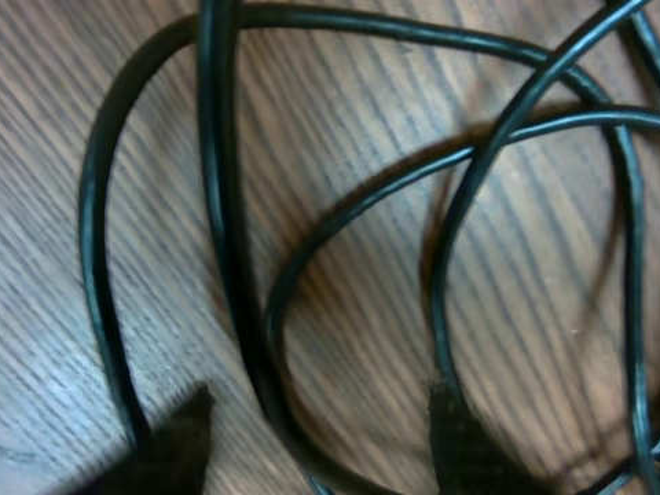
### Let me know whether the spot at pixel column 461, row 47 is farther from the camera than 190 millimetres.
no

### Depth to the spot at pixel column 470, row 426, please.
72 millimetres

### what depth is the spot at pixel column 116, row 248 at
113 millimetres

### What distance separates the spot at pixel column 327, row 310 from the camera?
123 millimetres

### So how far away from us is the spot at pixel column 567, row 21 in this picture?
110 millimetres

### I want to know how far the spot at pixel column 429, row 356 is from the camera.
129 millimetres

